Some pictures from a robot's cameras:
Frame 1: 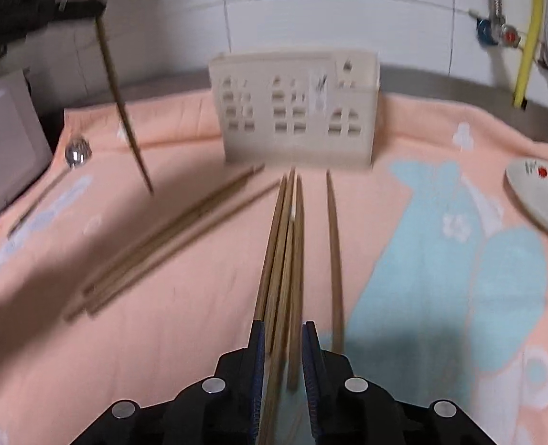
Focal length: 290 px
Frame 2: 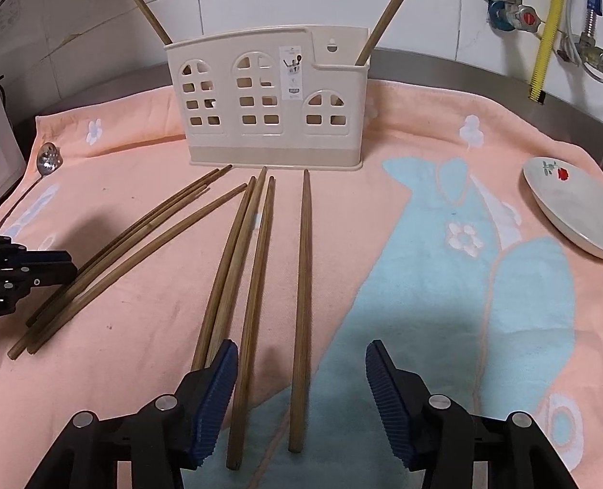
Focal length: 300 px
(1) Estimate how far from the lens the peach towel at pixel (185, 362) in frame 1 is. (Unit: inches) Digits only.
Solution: 6.9
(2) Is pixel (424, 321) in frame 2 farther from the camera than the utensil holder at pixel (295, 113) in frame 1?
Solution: No
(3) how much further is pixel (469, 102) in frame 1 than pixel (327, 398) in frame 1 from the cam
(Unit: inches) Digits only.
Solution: 10.6
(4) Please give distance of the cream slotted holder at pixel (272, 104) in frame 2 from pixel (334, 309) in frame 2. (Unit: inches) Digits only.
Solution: 7.5
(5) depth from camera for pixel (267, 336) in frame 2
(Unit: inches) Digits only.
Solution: 6.2
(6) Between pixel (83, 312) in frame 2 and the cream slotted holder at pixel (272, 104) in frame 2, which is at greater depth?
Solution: cream slotted holder at pixel (272, 104) in frame 2
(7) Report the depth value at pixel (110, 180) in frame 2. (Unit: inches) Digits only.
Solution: 12.2
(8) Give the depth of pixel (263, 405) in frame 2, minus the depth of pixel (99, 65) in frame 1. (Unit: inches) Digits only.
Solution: -12.2
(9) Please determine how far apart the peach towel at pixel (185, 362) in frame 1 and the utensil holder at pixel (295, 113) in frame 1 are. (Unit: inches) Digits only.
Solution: 10.5
